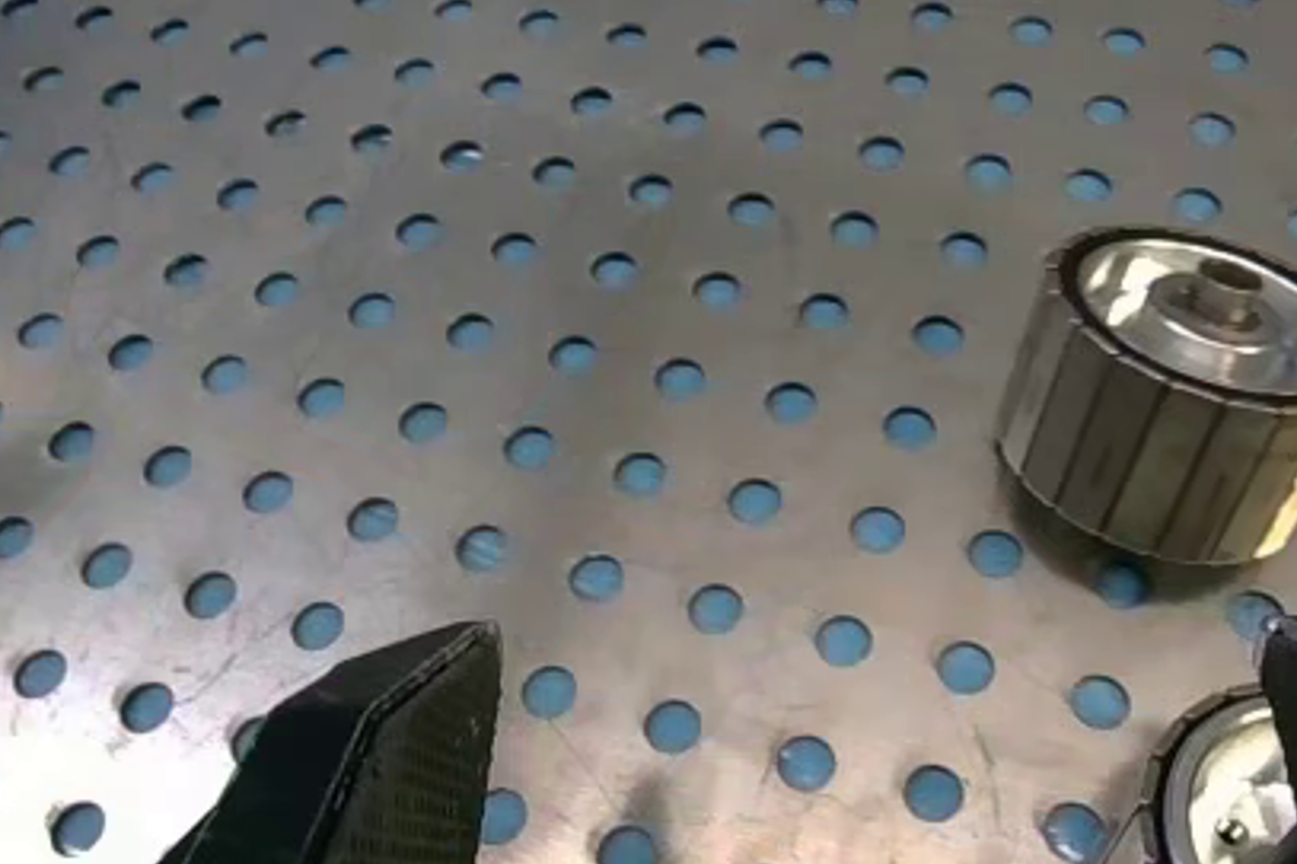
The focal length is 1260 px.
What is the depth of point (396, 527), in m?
0.168
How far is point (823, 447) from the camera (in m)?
0.171
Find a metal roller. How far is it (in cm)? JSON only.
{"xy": [1187, 390], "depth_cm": 13.3}
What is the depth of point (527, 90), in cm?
20.6
